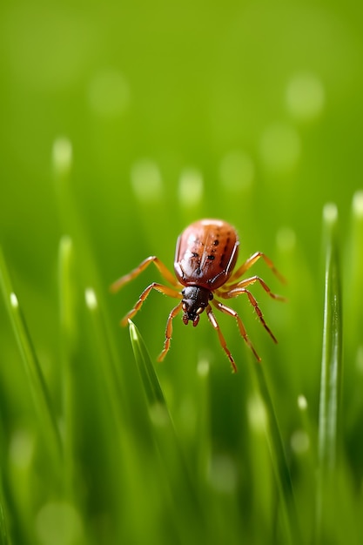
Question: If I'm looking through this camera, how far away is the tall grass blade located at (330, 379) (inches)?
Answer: 1.6

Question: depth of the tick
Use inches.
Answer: 2.2

